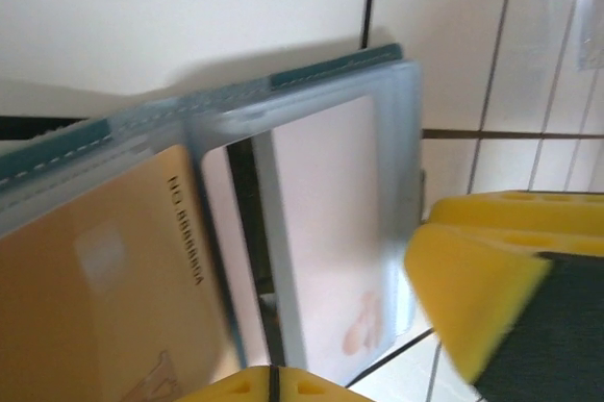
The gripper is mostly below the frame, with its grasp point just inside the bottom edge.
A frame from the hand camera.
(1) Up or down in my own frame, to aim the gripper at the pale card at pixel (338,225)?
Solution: up
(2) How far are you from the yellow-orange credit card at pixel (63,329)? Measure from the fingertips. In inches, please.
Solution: 1.9in
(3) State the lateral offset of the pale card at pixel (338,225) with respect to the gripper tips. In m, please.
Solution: right 0.018m
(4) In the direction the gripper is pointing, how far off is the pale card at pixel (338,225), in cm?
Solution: 3.6cm
